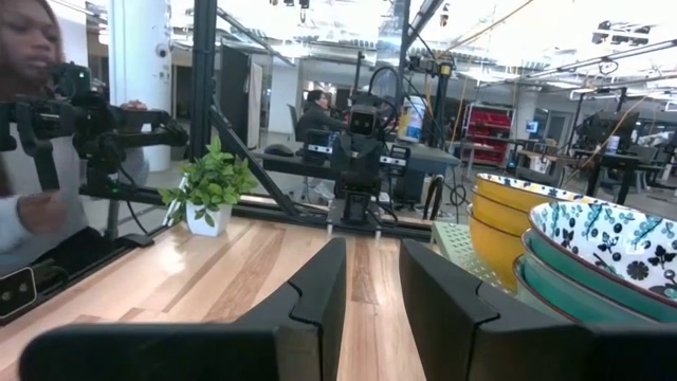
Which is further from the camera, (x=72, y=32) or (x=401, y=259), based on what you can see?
(x=72, y=32)

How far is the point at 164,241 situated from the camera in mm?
603

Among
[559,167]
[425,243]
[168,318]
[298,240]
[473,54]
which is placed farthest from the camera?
[473,54]

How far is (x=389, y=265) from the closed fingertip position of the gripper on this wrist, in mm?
534

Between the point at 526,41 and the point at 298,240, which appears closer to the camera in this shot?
the point at 298,240

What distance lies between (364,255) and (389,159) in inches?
7.36

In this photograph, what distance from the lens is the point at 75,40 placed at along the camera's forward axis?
12.890 feet

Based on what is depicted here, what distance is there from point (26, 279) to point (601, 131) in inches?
213.61

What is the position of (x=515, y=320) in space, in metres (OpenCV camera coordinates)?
(0.031, 0.022, 0.059)

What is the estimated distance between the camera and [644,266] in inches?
7.70

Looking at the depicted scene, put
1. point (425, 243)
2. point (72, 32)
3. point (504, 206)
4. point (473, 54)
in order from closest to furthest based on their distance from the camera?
point (504, 206), point (425, 243), point (72, 32), point (473, 54)

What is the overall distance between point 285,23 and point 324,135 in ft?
15.91

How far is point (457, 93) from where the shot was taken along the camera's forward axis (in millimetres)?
5341

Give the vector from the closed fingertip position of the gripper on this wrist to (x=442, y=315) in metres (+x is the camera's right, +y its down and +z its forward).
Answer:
(0.011, 0.007, -0.036)

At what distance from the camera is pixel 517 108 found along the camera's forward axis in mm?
5270

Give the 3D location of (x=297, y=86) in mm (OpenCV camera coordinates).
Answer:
(-611, -1604, 5088)

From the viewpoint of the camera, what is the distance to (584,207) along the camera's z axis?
213 mm

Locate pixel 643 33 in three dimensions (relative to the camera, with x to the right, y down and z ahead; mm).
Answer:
(4043, -2149, 4549)

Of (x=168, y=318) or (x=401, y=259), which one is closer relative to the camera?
(x=401, y=259)

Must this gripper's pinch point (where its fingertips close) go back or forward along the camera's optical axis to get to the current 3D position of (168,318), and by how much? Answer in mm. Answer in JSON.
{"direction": "forward", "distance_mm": 296}

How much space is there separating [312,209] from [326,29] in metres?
4.66

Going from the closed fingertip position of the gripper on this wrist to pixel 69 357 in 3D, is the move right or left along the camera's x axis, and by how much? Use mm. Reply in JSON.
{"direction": "left", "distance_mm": 40}

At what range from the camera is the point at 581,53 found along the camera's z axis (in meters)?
4.85

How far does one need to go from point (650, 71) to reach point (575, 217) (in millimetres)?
6371

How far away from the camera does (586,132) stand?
14.480 ft

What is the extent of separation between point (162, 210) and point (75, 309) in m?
0.39

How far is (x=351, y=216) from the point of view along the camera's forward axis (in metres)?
0.77
